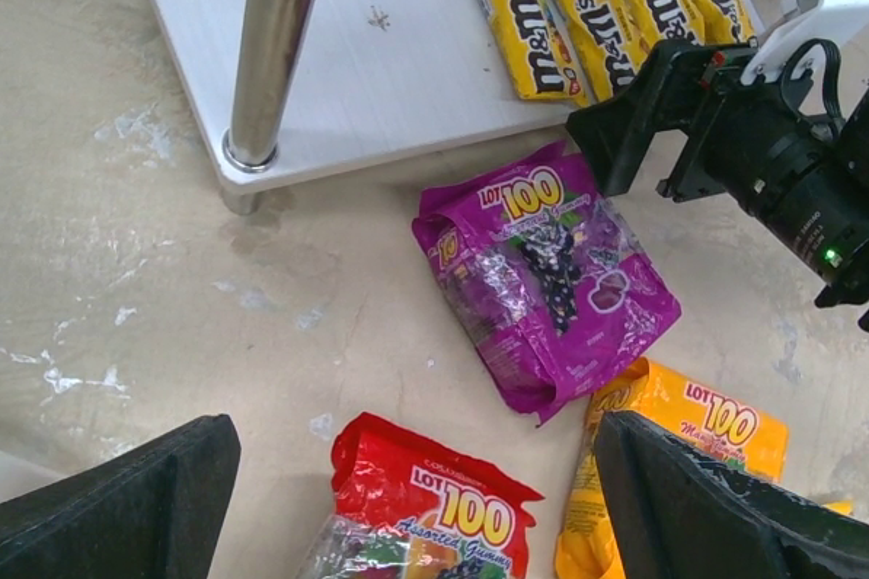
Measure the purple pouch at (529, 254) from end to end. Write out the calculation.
True size ≈ 16.3 cm
Endpoints: (482, 177), (609, 381)
Size in the image = √((609 - 482)² + (381 - 177)²) = 240 px
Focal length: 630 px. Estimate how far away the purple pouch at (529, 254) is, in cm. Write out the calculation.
Distance from the camera = focal length · true size / size in the image = 630 · 16.3 / 240 = 42.8 cm
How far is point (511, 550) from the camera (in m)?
0.341
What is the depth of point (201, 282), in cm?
38.4
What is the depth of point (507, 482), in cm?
36.9
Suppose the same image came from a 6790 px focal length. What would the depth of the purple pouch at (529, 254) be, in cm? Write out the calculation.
Distance from the camera = focal length · true size / size in the image = 6790 · 16.3 / 240 = 461.2 cm
